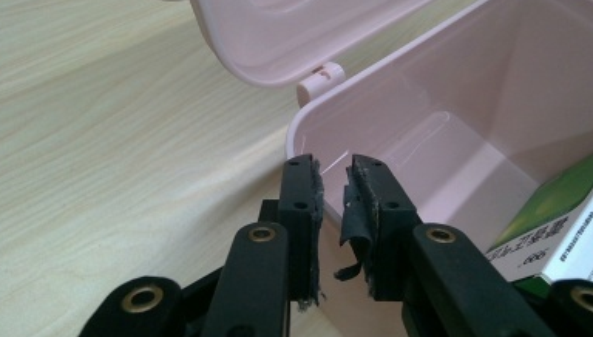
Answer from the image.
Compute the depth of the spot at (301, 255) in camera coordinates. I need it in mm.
79 mm
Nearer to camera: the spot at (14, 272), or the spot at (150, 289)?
the spot at (150, 289)
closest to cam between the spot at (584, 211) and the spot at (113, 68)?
the spot at (584, 211)
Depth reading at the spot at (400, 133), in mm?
272 mm
